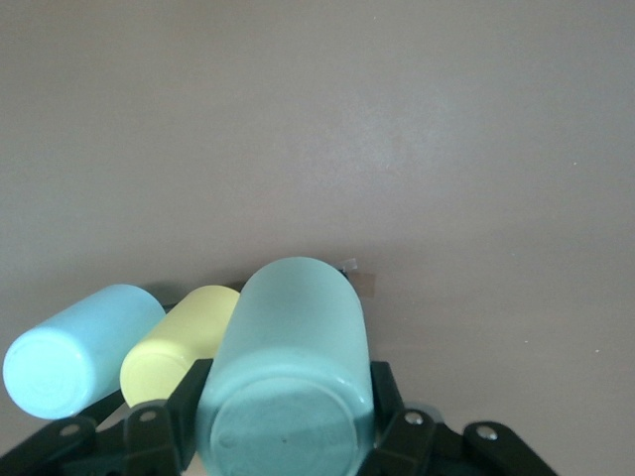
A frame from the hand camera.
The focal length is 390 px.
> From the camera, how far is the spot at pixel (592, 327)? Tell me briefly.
14.5 inches, roughly.
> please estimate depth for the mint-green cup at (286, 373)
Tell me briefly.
It's roughly 4.3 inches from the lens.
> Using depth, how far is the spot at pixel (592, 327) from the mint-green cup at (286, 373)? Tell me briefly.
I'd say 15.0 inches.
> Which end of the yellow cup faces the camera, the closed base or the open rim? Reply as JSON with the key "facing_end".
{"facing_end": "closed base"}
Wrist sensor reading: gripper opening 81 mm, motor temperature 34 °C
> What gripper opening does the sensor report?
81 mm
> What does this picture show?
Three pastel plastic cups sit in a row against a plain grey surface, with the black fingers of a robot gripper at the bottom of the view.
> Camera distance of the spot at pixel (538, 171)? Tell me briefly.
The camera is 14.1 inches from the spot at pixel (538, 171).
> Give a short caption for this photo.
Pastel cups near a black gripper
